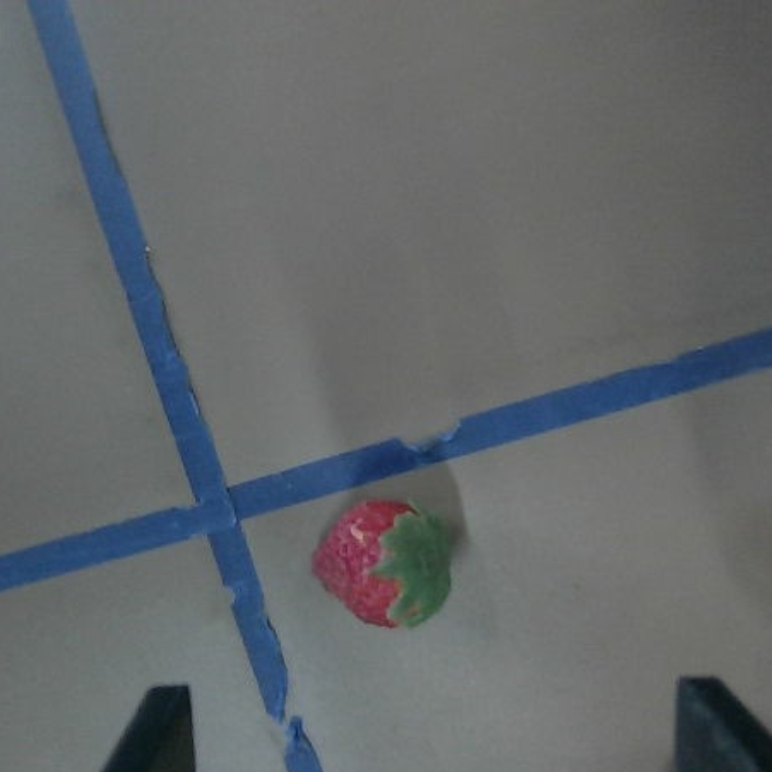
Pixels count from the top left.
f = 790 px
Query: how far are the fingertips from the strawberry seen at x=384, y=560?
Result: 37 mm
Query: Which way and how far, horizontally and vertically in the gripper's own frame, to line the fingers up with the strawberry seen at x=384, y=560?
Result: 9 mm left, 20 mm up
